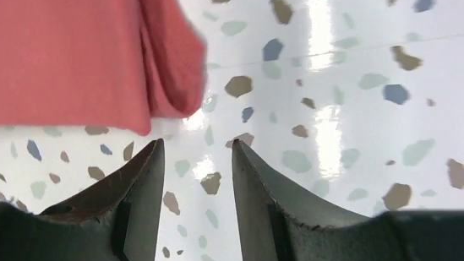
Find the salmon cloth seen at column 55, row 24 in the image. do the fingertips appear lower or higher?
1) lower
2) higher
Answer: 1)
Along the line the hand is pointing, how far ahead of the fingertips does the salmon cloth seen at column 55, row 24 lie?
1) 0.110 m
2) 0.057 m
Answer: 1)
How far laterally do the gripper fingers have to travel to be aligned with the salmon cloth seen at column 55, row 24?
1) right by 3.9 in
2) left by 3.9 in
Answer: 2)
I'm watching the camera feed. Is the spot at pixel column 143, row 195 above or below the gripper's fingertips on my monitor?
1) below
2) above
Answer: 1)
